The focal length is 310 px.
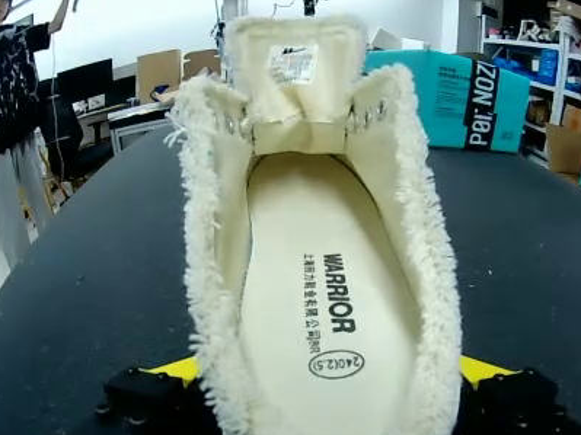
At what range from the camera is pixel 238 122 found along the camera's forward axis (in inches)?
5.11

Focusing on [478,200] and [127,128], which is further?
[127,128]

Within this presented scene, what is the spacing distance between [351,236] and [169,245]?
0.130 metres

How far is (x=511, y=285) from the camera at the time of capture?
142 mm

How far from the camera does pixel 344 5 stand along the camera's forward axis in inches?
103.97

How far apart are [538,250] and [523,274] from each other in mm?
44

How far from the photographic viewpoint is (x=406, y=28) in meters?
2.792

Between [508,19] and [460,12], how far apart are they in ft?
2.159

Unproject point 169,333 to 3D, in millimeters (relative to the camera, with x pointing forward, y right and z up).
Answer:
(129, -58, -53)

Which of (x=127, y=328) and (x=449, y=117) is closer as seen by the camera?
(x=127, y=328)

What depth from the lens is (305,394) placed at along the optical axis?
0.242 ft

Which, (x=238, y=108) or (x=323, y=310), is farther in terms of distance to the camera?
(x=238, y=108)

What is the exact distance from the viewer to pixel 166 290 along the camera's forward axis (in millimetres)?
157

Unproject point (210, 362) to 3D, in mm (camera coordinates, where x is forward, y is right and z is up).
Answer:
(65, -20, -34)

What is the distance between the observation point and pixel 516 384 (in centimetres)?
5.6

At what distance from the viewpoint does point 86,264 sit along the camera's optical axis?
0.180 m

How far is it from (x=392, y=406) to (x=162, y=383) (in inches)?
2.44

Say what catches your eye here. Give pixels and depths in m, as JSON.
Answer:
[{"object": "bendy insole", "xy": [329, 307], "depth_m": 0.100}]
